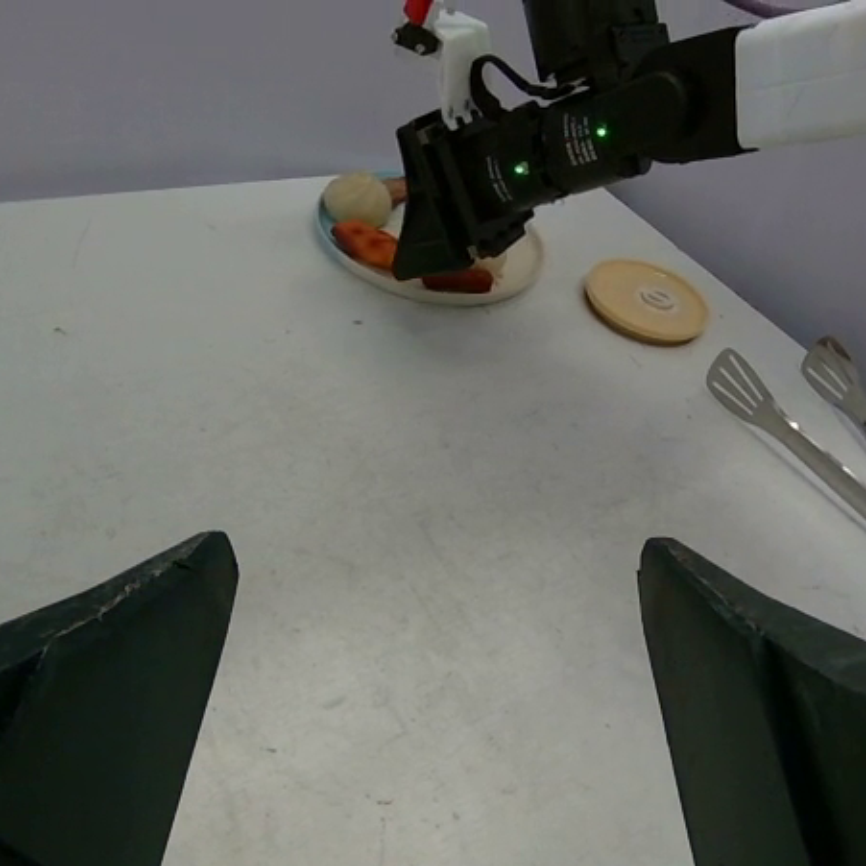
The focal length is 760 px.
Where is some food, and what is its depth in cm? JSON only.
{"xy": [356, 239], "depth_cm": 61.6}
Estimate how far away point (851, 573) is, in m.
0.51
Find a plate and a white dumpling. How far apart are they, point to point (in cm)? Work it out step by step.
Plate: at (523, 264), depth ≈ 68.3 cm
White dumpling: at (356, 196), depth ≈ 64.0 cm
Offset across the image ≈ 15.3 cm
Depth offset = 68.3 − 64.0 = 4.3 cm
Distance = √(offset across the image² + depth offset²) = √(15.3² + 4.3²) = 15.9 cm
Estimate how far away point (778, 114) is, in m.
0.34
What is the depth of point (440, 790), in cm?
35.2
